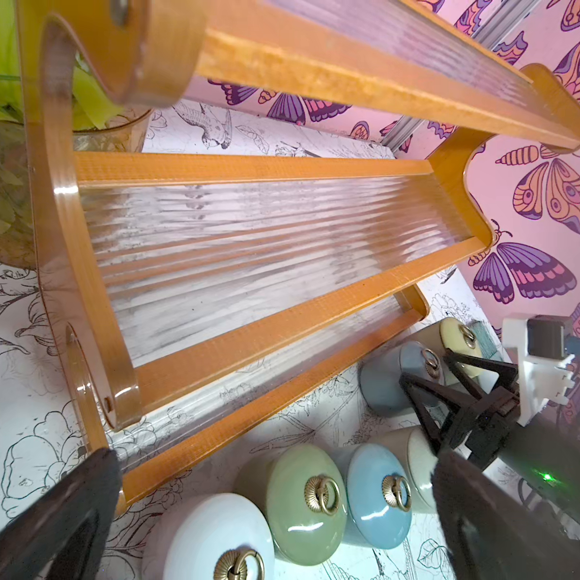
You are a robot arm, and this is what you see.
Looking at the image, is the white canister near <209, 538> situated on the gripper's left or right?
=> left
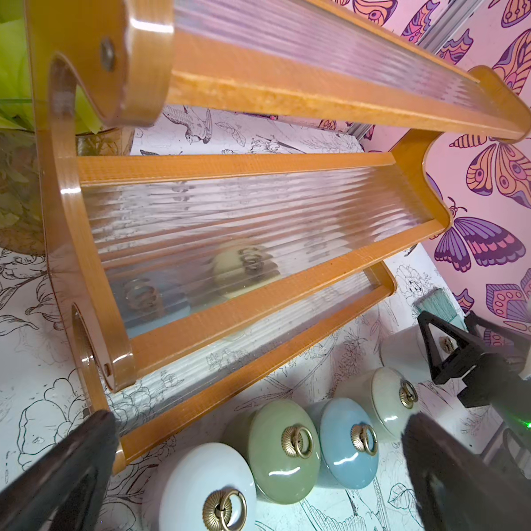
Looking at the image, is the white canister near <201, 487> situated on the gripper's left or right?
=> left
